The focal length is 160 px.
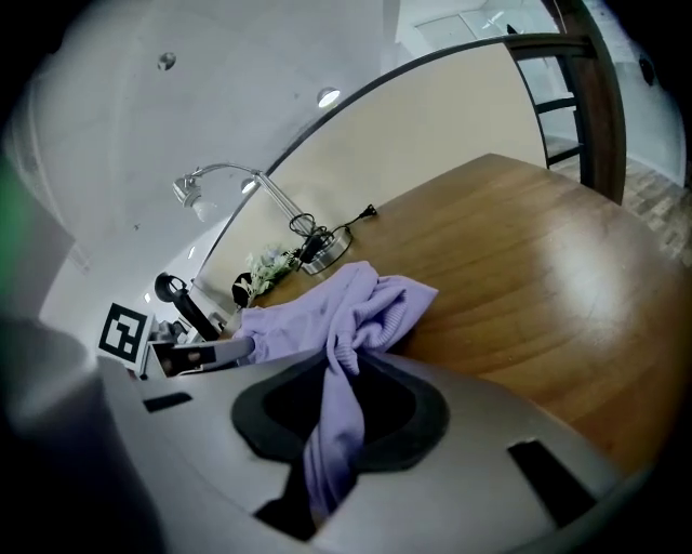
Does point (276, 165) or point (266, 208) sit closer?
point (276, 165)

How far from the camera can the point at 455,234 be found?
183 mm

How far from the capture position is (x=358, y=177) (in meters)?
0.38

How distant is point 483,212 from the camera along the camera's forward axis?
0.568ft

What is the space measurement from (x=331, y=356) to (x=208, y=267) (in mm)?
1009

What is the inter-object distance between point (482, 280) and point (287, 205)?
1.180 ft

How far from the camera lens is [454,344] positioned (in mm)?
106

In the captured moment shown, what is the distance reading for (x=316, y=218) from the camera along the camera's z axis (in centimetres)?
47.2

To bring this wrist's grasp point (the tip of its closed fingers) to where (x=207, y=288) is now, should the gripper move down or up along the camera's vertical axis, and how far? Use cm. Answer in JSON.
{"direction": "down", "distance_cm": 7.1}

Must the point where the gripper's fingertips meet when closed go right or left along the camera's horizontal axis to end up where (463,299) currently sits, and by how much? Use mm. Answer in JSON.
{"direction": "right", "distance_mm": 112}

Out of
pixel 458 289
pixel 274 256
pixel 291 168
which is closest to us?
pixel 458 289

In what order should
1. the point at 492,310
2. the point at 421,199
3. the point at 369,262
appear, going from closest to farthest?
the point at 492,310
the point at 369,262
the point at 421,199

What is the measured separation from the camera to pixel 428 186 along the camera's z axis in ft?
1.07

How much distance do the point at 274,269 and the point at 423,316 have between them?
1.401 ft

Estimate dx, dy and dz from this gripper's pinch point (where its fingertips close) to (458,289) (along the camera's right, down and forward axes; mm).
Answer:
(114, -35, 28)

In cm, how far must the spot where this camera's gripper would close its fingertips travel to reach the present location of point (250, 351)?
15.4

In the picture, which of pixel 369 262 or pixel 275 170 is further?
pixel 275 170

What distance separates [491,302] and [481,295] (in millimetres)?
10

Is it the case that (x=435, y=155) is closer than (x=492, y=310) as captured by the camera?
No

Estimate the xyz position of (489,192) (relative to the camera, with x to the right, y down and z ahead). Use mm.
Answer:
(224, -121, 190)

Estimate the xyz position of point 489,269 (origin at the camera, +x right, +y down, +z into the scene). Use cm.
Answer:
(13.6, 0.0, 12.5)

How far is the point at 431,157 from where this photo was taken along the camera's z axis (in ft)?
1.03

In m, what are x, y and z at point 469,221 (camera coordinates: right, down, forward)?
(0.166, -0.065, 0.182)

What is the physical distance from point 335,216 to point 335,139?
20.6 centimetres

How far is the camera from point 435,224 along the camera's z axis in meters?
0.22

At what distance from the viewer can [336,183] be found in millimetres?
398

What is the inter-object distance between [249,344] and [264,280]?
318 millimetres
